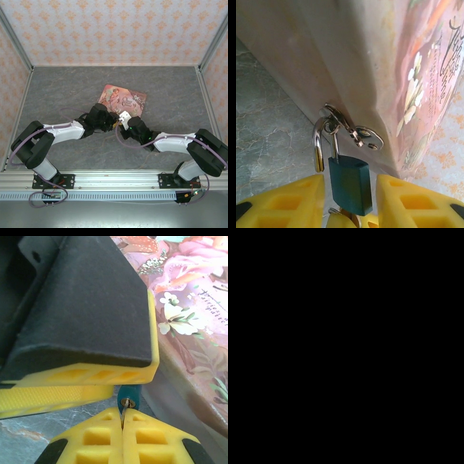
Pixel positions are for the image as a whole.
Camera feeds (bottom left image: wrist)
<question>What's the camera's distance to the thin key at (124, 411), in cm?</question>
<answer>8.7 centimeters</answer>
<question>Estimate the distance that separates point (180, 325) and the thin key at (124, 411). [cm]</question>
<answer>6.5 centimeters</answer>
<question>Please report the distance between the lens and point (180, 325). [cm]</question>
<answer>11.6 centimeters</answer>
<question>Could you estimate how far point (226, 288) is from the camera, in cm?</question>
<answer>13.6 centimeters</answer>
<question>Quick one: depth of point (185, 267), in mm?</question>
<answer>146 millimeters</answer>
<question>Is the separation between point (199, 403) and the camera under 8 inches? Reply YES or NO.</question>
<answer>YES</answer>
